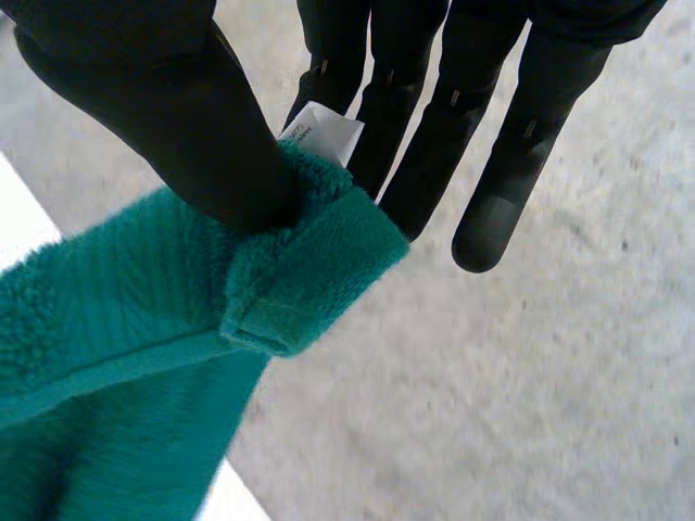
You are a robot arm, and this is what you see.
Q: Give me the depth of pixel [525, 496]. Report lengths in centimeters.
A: 53.9
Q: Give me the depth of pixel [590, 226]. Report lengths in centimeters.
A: 56.7
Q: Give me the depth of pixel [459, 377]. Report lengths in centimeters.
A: 56.6
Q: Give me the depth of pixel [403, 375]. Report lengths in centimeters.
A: 57.6
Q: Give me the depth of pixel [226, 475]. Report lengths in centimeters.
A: 56.7
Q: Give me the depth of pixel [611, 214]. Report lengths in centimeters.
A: 56.5
